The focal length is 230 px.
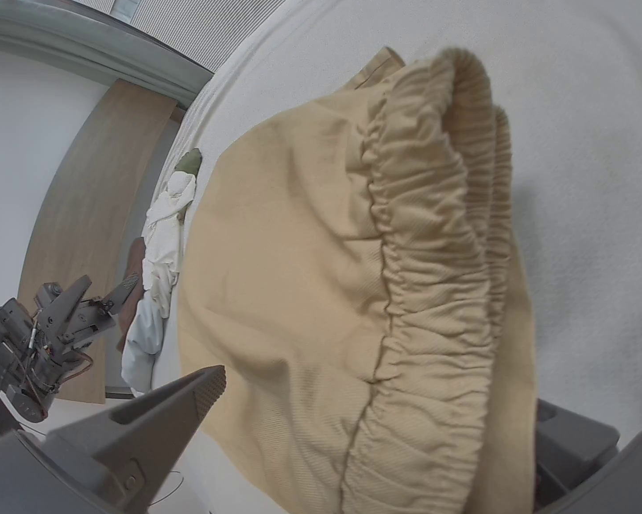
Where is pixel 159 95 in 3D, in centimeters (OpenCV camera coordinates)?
(-90.5, -88.5, 94.8)

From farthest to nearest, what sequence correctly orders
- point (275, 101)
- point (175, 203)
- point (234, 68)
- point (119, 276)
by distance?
point (119, 276) > point (234, 68) > point (175, 203) > point (275, 101)

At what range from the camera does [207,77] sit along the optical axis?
0.933 meters

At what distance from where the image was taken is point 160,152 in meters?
0.966

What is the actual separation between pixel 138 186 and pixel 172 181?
0.698m

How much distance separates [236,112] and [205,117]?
0.780 ft

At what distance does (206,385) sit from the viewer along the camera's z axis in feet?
0.255

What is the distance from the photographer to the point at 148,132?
90.3 centimetres

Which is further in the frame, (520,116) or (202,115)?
(202,115)

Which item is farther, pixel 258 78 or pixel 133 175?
pixel 133 175

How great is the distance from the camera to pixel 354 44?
0.174 metres

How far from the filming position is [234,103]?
38.4 cm

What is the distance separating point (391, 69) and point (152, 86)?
4.731 feet

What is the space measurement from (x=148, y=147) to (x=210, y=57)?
55.2 centimetres

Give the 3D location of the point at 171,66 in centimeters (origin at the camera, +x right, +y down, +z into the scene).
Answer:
(-75.7, -93.9, 81.2)

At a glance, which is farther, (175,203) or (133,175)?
(133,175)

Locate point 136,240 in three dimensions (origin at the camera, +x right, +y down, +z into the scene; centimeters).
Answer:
(-52.1, -4.4, 54.7)

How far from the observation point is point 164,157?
0.982 meters

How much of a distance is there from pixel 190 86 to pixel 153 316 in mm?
1217

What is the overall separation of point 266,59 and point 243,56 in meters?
0.348

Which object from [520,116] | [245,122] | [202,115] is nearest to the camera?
[520,116]

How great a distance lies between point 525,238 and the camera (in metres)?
0.069

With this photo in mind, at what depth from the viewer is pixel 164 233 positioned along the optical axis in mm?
377
